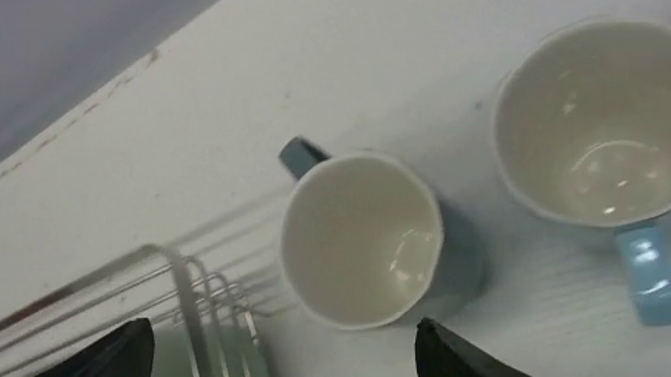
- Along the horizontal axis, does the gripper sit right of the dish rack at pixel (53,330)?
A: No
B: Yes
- B
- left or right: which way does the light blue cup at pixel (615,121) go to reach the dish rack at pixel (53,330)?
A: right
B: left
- B
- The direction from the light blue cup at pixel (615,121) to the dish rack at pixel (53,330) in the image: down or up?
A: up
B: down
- B
